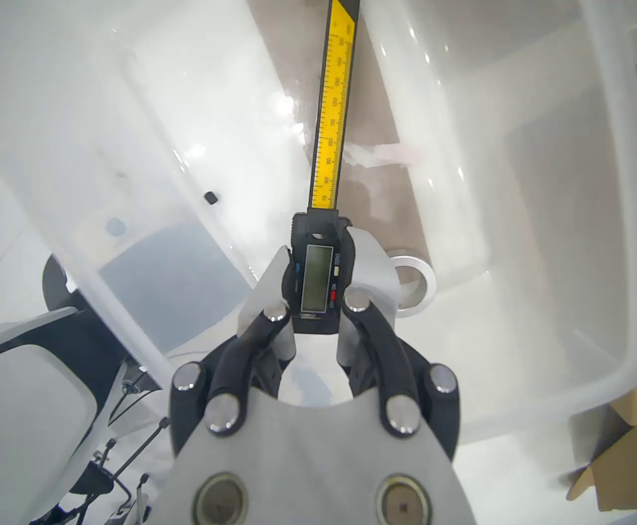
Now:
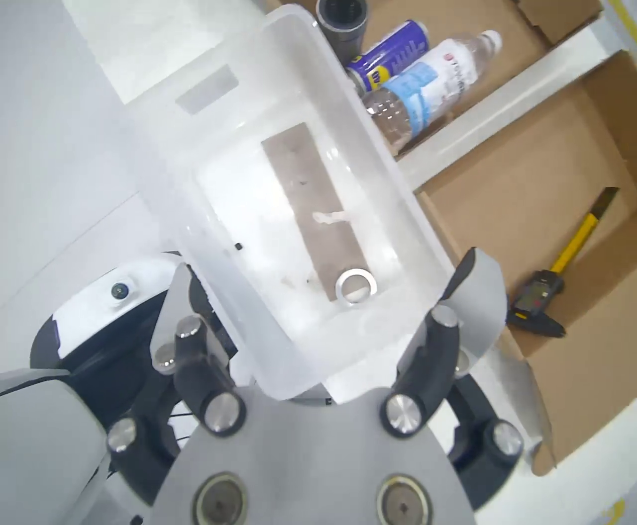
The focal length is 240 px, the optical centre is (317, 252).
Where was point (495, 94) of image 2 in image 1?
out of view
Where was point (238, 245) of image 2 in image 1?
[210, 196]
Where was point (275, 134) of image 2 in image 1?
out of view
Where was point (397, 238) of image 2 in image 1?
[492, 206]
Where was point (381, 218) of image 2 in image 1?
[470, 165]
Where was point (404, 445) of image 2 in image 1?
on the gripper
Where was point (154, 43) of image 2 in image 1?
out of view
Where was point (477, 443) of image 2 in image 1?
on the gripper
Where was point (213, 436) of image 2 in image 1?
on the gripper
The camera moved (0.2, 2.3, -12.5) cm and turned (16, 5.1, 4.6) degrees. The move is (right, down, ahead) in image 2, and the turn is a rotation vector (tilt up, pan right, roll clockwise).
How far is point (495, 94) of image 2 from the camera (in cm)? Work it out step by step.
Match in image 1: out of view, so can't triangulate
Estimated depth ≈ 22.0 cm
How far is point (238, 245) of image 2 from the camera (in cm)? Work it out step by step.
Match in image 1: (210, 196)
Lens distortion: small
With the camera's turn undone = (210, 196) rotated by (-16, -5.1, -4.6) degrees = (184, 273)
Parallax in x = 184 − 238 = -54 px
Pixels from centre = 184 − 317 = -133 px
Depth = (focal length × move right − pixels from centre × move ahead) ÷ parallax = (240 × 0.2 − (-133) × (-12.5)) ÷ (-54) = (48 − 1662.5) ÷ (-54) = -1614.5 ÷ (-54) = 29.9 cm
